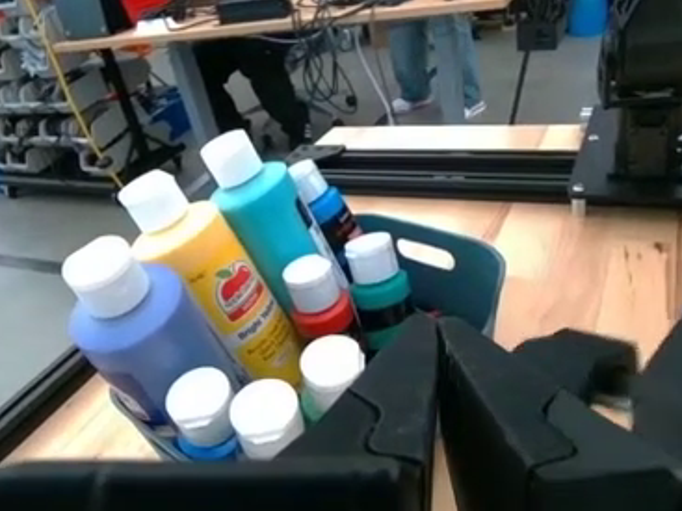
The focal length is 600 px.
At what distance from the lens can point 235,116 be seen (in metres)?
3.02

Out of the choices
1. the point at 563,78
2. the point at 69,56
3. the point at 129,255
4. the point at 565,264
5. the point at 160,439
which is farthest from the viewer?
the point at 563,78

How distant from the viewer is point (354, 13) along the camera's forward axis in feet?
6.07

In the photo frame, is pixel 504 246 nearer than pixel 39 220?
Yes

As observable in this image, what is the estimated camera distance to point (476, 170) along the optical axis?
59.7 centimetres

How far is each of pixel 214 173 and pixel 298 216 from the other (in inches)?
2.03

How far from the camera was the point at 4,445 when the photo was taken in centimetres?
40.8

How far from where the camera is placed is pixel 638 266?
433 mm

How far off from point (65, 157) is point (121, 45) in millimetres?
928

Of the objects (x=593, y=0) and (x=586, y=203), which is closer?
(x=586, y=203)

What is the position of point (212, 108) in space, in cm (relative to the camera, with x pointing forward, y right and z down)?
(291.4, -60.9, -70.5)

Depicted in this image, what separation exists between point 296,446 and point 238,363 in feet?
0.90

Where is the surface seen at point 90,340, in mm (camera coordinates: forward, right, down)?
(259, -104, 36)

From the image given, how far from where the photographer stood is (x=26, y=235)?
9.202 feet

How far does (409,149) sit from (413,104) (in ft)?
7.65

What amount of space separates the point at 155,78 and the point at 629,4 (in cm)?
312.3

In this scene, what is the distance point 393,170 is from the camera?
0.64 m

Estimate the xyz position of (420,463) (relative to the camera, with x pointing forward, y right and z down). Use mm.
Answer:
(60, 8, 21)

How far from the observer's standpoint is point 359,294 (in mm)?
340

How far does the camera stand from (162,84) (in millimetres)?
3223

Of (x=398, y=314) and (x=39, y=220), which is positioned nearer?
(x=398, y=314)

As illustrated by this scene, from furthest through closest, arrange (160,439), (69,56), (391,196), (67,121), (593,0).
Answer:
1. (593,0)
2. (67,121)
3. (69,56)
4. (391,196)
5. (160,439)

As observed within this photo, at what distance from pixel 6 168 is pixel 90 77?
86.2cm
